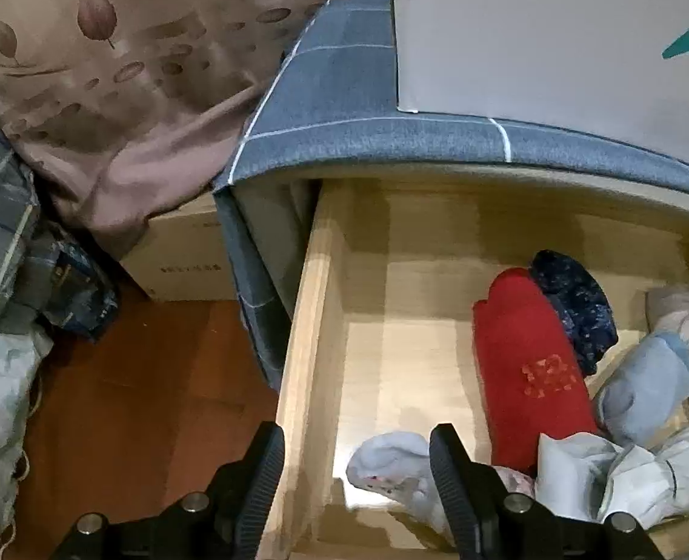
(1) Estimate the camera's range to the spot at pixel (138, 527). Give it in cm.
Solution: Roughly 6.3 cm.
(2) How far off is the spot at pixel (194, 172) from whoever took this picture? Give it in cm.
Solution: Looks like 51.1 cm.
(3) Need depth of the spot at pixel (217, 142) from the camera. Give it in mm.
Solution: About 529 mm.
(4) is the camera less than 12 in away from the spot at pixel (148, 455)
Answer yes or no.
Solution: no
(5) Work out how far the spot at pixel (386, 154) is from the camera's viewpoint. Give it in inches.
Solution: Looks like 6.3 in.
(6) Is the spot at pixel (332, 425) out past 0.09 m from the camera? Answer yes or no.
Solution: yes
